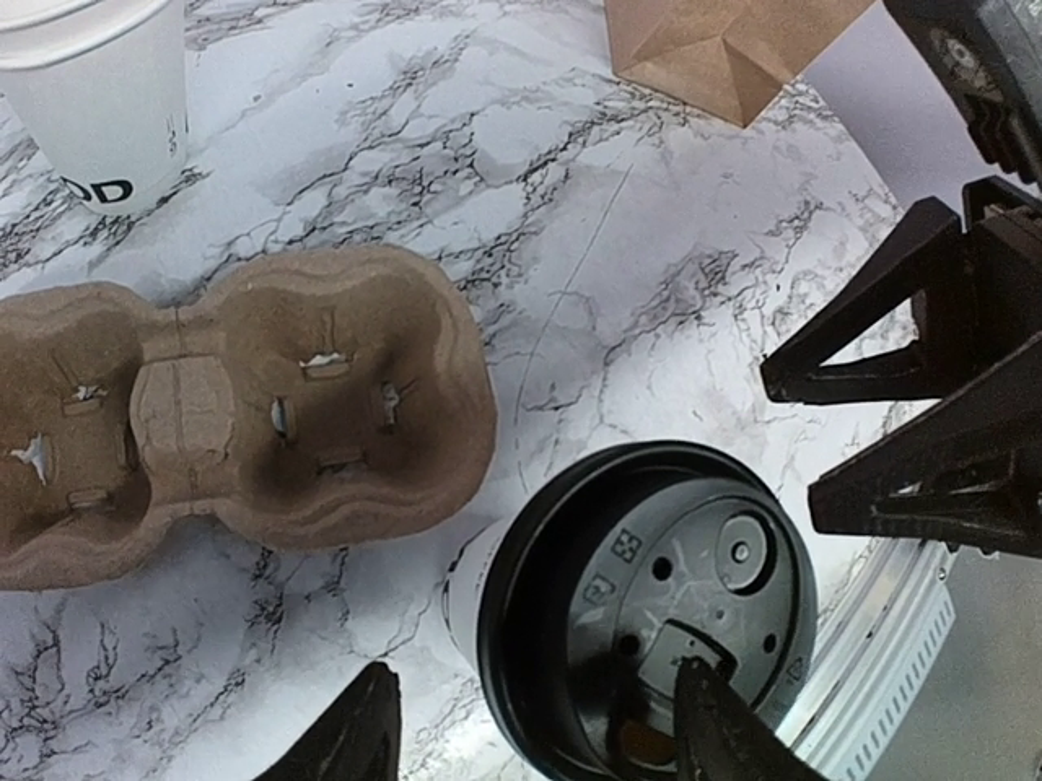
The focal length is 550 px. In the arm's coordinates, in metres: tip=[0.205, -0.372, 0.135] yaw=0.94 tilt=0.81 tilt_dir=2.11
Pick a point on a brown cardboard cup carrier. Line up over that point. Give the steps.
Brown cardboard cup carrier: at (310, 407)
Spot straight below the gripper: (536, 687)
Gap right in the image ~ -0.047 m
Gap up in the image ~ 0.085 m
Image right, in the arm's axes = (cos(yaw), sin(yaw)) = (cos(0.94), sin(0.94)) = (0.590, 0.808)
Image up, in the arm's axes = (-sin(yaw), cos(yaw)) = (-0.808, 0.590)
Move = gap right * image right + gap up * image up = -0.047 * (0.590, 0.808) + 0.085 * (-0.808, 0.590) = (-0.096, 0.012) m
New position = tip + move = (0.205, -0.372) + (-0.096, 0.012) = (0.109, -0.360) m
Length of the move = sqrt((-0.096)**2 + 0.012**2) = 0.097 m
Already lined up (within 0.02 m)? 0.097 >= 0.02, so no
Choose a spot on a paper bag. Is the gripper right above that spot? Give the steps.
Paper bag: at (722, 56)
Spot straight below the gripper: (536, 687)
Gap right in the image ~ 0.183 m
Gap up in the image ~ 0.357 m
Image right, in the arm's axes = (cos(yaw), sin(yaw)) = (cos(0.94), sin(0.94)) = (0.590, 0.808)
Image up, in the arm's axes = (-sin(yaw), cos(yaw)) = (-0.808, 0.590)
Move = gap right * image right + gap up * image up = 0.183 * (0.590, 0.808) + 0.357 * (-0.808, 0.590) = (-0.180, 0.358) m
New position = tip + move = (0.205, -0.372) + (-0.180, 0.358) = (0.025, -0.014) m
Length of the move = sqrt((-0.180)**2 + 0.358**2) = 0.401 m
Lined up (within 0.02 m)? 0.401 >= 0.02, so no
